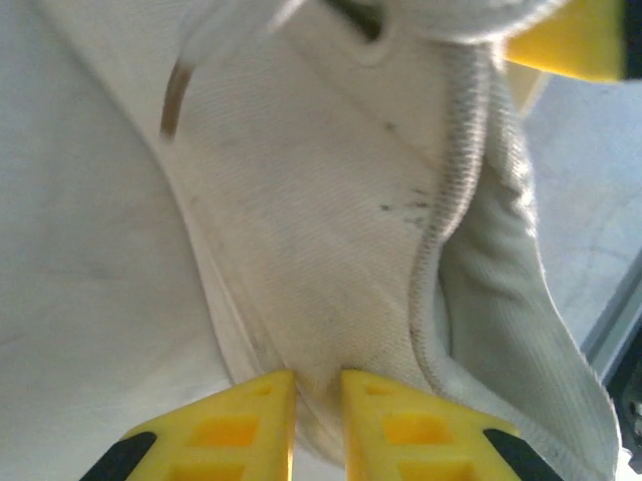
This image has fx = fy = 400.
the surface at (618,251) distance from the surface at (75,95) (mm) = 326
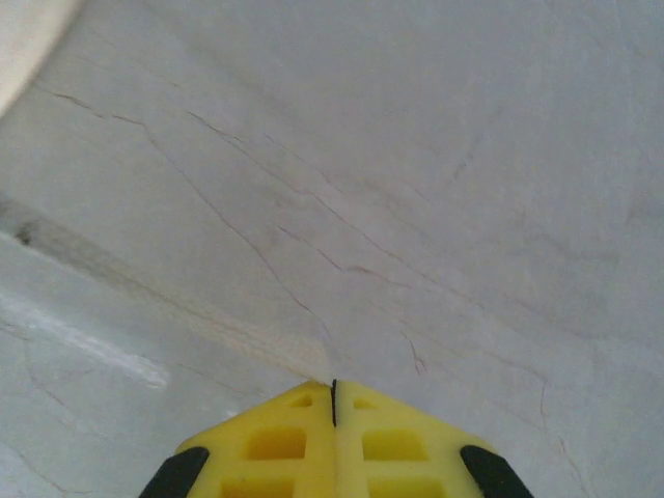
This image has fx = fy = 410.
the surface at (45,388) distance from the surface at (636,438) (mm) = 274
